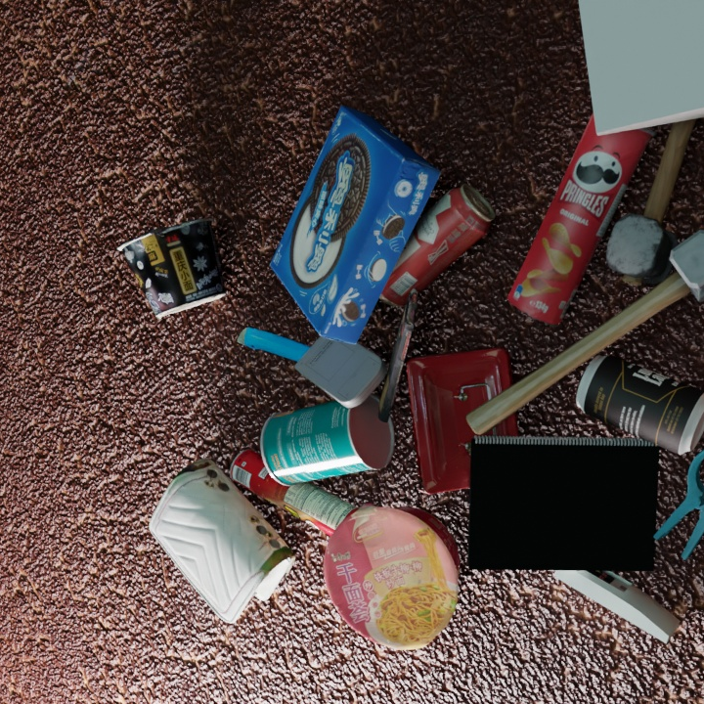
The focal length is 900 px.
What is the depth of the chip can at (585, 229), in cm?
98.7
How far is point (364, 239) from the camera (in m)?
1.077
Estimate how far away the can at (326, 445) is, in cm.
116.6
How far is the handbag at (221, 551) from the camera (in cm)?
126.8
